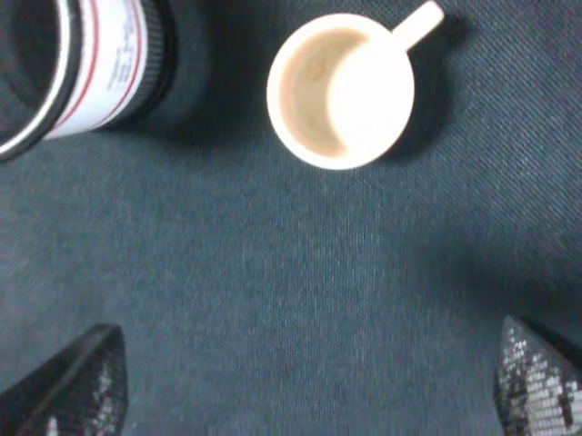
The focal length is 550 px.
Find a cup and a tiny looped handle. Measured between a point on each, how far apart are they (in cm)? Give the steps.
Cup: pixel (340, 84), depth ≈ 24.4 cm
Tiny looped handle: pixel (427, 17), depth ≈ 20.4 cm
Offset in the image plane ≈ 3.2 cm
Depth offset = 24.4 - 20.4 = 4.0 cm
Straight-line distance = sqrt(offset in the image plane^2 + depth offset^2) = sqrt(3.2^2 + 4.0^2) = 5.1 cm
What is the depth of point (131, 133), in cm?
26.2
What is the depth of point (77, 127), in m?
0.205
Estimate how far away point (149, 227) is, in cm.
27.3
